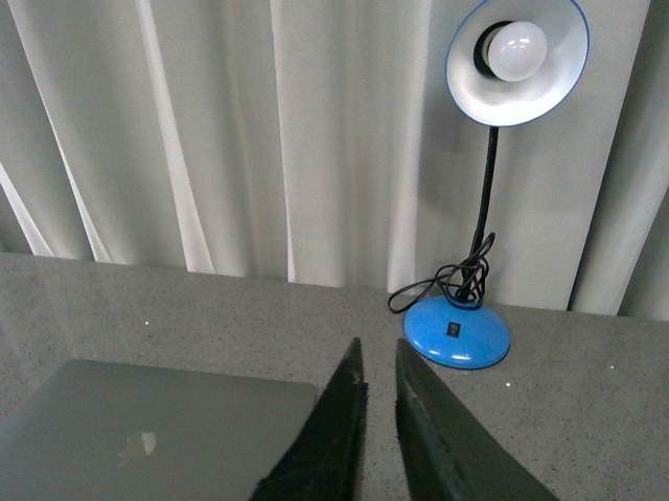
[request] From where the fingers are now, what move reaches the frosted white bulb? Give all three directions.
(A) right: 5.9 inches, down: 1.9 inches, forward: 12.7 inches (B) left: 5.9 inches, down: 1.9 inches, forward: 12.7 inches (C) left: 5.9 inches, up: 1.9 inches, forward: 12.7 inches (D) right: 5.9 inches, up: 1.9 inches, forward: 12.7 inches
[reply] D
